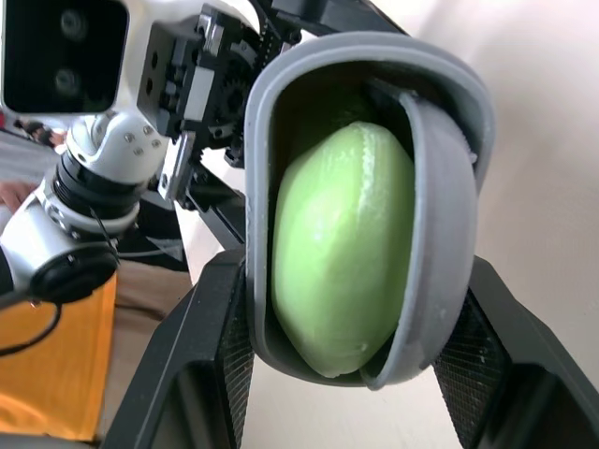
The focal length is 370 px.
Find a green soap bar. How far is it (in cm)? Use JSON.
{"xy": [343, 220], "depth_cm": 5.5}
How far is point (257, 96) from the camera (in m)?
0.062
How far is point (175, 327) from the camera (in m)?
0.062
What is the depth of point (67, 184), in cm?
25.0
